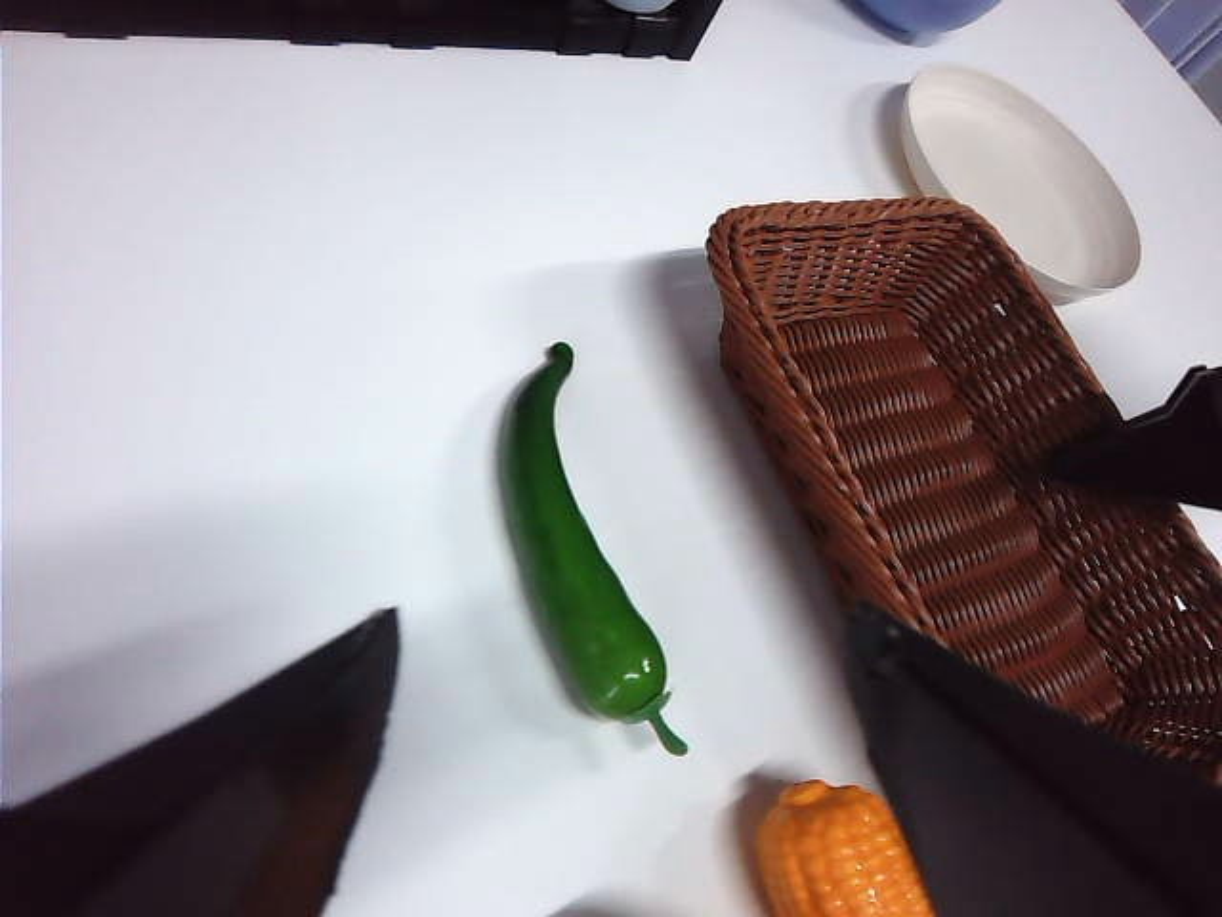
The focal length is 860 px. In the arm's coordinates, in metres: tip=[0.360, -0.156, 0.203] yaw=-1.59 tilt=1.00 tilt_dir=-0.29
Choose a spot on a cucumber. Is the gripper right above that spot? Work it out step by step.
Cucumber: at (569, 545)
Where the gripper would land: (405, 845)
Gap right in the picture ~ 0.038 m
Gap up in the picture ~ 0.095 m
Picture right, in the arm's axes = (cos(yaw), sin(yaw)) = (cos(-1.59), sin(-1.59)) = (-0.019, -1.000)
Picture up, in the arm's axes = (-sin(yaw), cos(yaw)) = (1.000, -0.019)
Move = gap right * picture right + gap up * picture up = 0.038 * (-0.019, -1.000) + 0.095 * (1.000, -0.019) = (0.094, -0.040) m
Goal = tip + move = (0.360, -0.156) + (0.094, -0.040) = (0.454, -0.196) m
Distance to move = sqrt(0.094**2 + (-0.040)**2) = 0.102 m
Lined up (within 0.02 m)? 0.102 >= 0.02, so no
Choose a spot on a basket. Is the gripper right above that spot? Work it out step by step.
Basket: at (955, 480)
Where the gripper would land: (405, 845)
Gap right in the picture ~ 0.242 m
Gap up in the picture ~ 0.178 m
Picture right, in the arm's axes = (cos(yaw), sin(yaw)) = (cos(-1.59), sin(-1.59)) = (-0.019, -1.000)
Picture up, in the arm's axes = (-sin(yaw), cos(yaw)) = (1.000, -0.019)
Move = gap right * picture right + gap up * picture up = 0.242 * (-0.019, -1.000) + 0.178 * (1.000, -0.019) = (0.173, -0.245) m
Goal = tip + move = (0.360, -0.156) + (0.173, -0.245) = (0.533, -0.401) m
Distance to move = sqrt(0.173**2 + (-0.245)**2) = 0.300 m
Lined up (within 0.02 m)? 0.300 >= 0.02, so no
